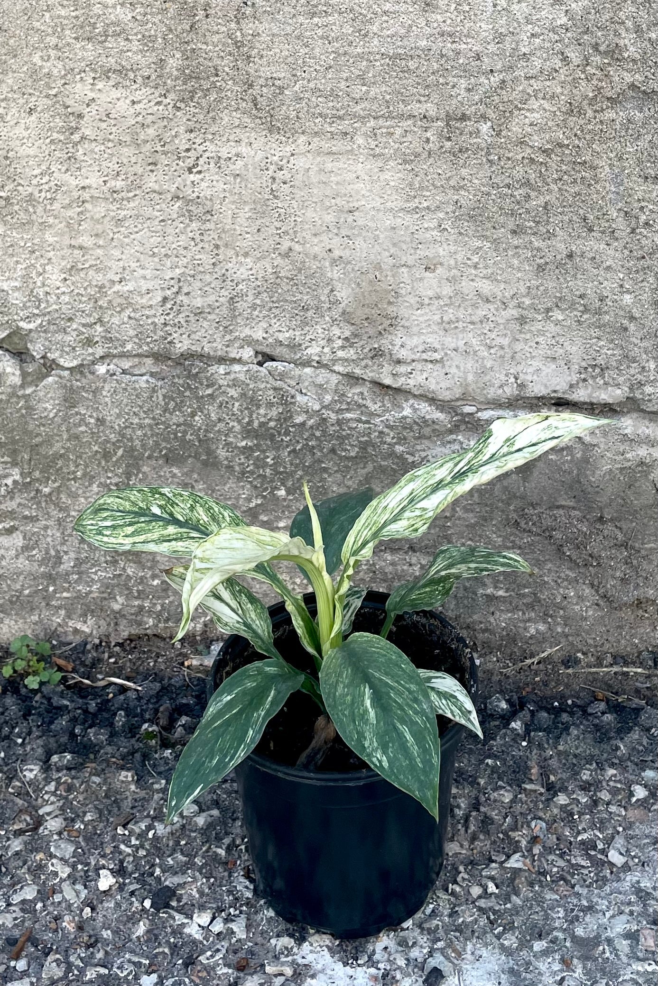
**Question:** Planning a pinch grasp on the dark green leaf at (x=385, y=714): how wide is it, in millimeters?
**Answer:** ~53 millimeters

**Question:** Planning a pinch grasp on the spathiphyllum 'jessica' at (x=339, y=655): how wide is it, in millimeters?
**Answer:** ~272 millimeters

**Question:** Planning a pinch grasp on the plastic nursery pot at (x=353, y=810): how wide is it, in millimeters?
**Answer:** ~135 millimeters

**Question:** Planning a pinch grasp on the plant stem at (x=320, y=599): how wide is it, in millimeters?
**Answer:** ~10 millimeters

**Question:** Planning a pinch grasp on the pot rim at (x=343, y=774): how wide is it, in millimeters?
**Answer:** ~155 millimeters

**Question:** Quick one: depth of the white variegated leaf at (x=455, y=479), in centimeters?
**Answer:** ~74.8 centimeters

